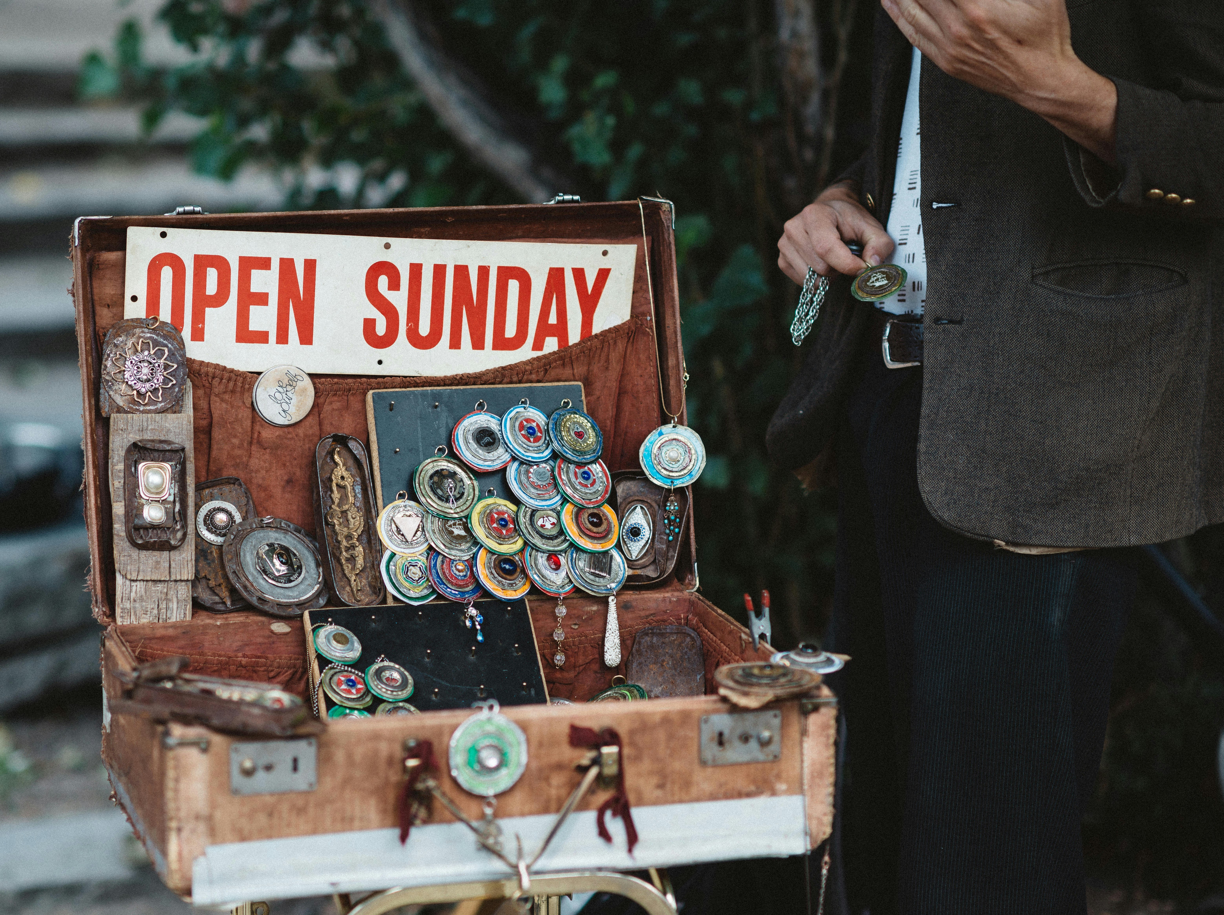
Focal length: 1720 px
Depth-wise, of the circular pendant at (487,753) and the open suitcase lid at (591,361), the nearer is the circular pendant.
The camera's distance to the black velvet board at (444,651) comes out to 1.49 m.
The distance between the lens and the white metal sign at (373,296) is 1.55 m.
